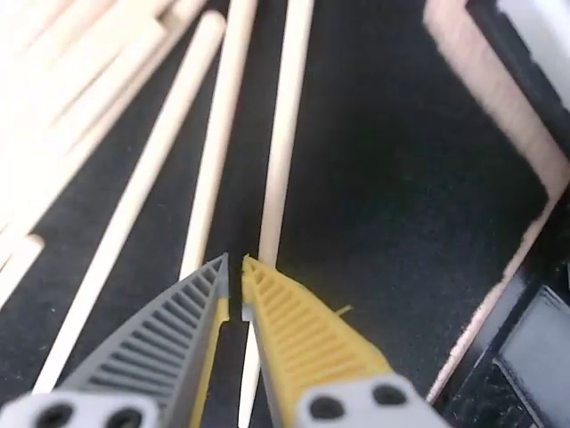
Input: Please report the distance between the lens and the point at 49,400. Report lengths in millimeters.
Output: 71
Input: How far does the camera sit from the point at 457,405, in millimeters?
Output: 155
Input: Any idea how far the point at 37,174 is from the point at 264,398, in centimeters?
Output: 11.2
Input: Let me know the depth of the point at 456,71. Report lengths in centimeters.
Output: 11.2
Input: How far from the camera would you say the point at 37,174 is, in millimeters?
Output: 125
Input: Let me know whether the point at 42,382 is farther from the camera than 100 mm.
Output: Yep.
